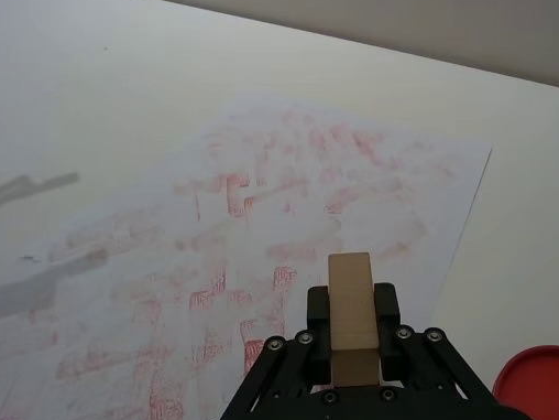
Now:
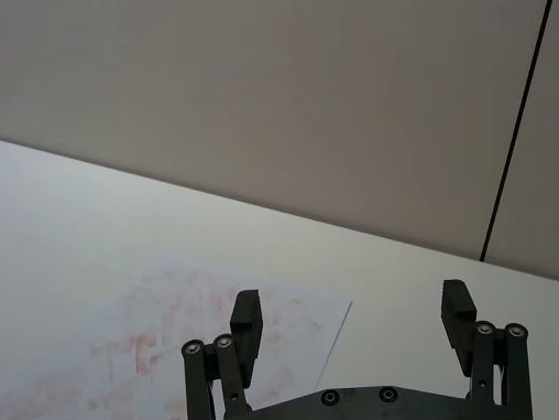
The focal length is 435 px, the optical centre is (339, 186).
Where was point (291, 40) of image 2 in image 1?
out of view
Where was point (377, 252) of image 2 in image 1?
[518, 96]
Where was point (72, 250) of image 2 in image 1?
[148, 86]
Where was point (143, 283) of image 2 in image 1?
[230, 121]
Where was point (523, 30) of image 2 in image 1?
out of view
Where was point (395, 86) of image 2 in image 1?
out of view
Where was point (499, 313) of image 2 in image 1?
out of view
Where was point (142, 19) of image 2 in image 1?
out of view
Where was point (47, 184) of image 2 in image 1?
[120, 23]
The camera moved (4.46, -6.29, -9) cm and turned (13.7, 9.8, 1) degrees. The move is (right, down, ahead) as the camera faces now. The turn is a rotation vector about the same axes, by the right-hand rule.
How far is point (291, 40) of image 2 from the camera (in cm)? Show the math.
In image 1: out of view, so can't triangulate
Depth by eye ≈ 46.5 cm
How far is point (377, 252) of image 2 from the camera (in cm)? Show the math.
In image 1: (518, 96)
Lens distortion: small
With the camera's turn undone = (518, 96) rotated by (-13.7, -9.8, -1) degrees = (432, 201)
Shift in x = 432 − 377 = 55 px
Pixels from centre = 432 − 339 = 93 px
Depth = (focal length × move right − pixels from centre × move ahead) / shift = (435 × 4.46 − 93 × (-9)) / 55 = (1940.1 − (-837)) / 55 = 2777.1 / 55 = 50.5 cm
